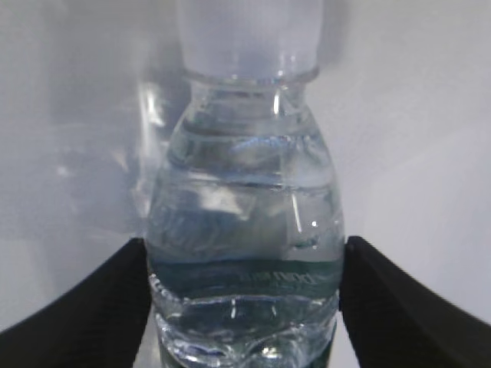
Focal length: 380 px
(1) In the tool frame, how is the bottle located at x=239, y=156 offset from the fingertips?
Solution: left by 0.1 cm, then up by 2.2 cm, then forward by 2.3 cm
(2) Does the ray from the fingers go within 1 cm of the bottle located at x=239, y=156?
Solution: no
